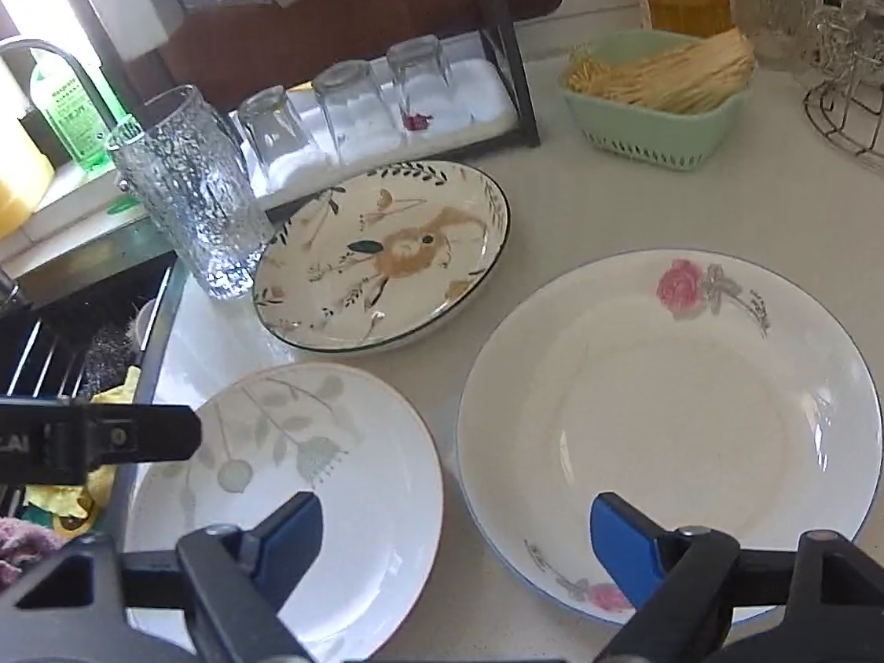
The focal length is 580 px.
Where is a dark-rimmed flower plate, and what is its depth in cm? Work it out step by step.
Position in the image: (384, 255)
Opposite edges: (255, 305), (507, 209)
Size in pixels = √((507 - 255)² + (305 - 209)²) = 270 px
Physical size ≈ 17.9 cm
Depth = focal length · physical size / size in pixels = 580 · 17.9 / 270 = 38.5 cm
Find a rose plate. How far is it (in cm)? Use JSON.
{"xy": [667, 428], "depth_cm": 27.1}
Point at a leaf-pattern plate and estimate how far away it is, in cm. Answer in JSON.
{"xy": [290, 475], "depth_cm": 31.0}
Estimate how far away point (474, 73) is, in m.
0.502
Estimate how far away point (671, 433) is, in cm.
26.9
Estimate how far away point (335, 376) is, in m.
0.314
